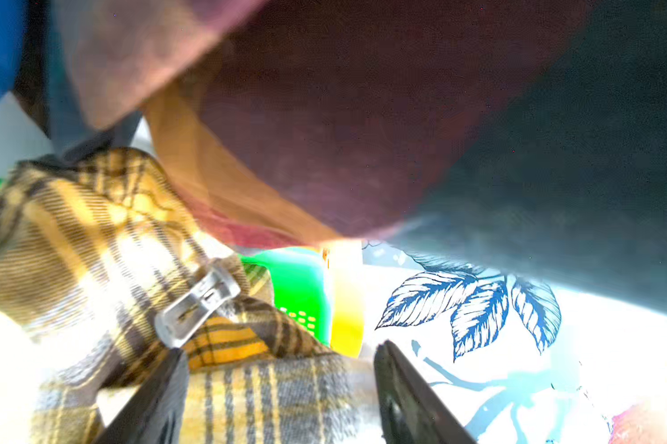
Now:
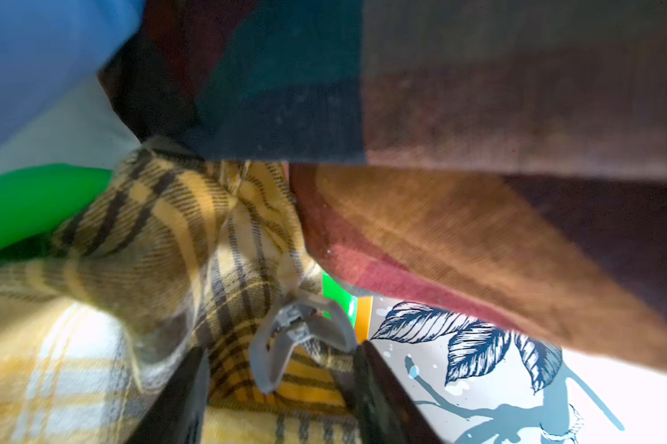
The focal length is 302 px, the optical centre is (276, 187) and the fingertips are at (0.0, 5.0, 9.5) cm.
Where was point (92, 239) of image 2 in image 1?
out of view
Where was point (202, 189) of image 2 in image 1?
[73, 194]
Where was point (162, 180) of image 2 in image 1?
[34, 186]
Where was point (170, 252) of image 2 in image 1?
[38, 244]
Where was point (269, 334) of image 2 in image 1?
[185, 306]
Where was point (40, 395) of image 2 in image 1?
out of view
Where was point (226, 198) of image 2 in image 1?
[104, 203]
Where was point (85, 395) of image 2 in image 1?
[14, 384]
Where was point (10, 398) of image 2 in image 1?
out of view
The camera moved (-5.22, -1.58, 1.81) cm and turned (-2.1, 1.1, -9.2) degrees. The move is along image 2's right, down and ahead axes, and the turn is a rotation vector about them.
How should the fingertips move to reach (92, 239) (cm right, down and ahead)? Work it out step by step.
Match in image 1: out of view, so can't triangulate
Depth by eye: about 8.3 cm
Right of the camera = (x - centre x) * depth / focal length = (92 - 276) * 8.3 / 302 = -5.1 cm
Down from the camera = (y - centre y) * depth / focal length = (239 - 187) * 8.3 / 302 = 1.4 cm
Offset = (right, down, depth) - fingertips = (-5.1, 1.4, 8.3) - (0.0, 5.0, 9.5) = (-5.1, -3.6, -1.2) cm
Between the fingers? no
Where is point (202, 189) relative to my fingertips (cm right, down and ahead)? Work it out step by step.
Match in image 1: (73, 194)
Lens distortion: small
With the camera's turn undone = (73, 194) rotated by (2.1, -1.1, 9.2) degrees = (67, 149)
Disparity in x = 67 - 202 = -135 px
Pixels from centre = 67 - 276 = -209 px
Depth = (focal length * move right - pixels from centre * move ahead) / disparity = (302 * (-5.22) - (-209) * 1.81) / (-135) = (-1576.44 - (-378.29)) / (-135) = -1198.15 / (-135) = 8.9 cm
Right of the camera = (x - centre x) * depth / focal length = (202 - 276) * 8.9 / 302 = -2.2 cm
Down from the camera = (y - centre y) * depth / focal length = (189 - 187) * 8.9 / 302 = 0.1 cm
Offset = (right, down, depth) - fingertips = (-2.2, 0.1, 8.9) - (0.0, 5.0, 9.5) = (-2.2, -4.9, -0.6) cm
Between the fingers? no
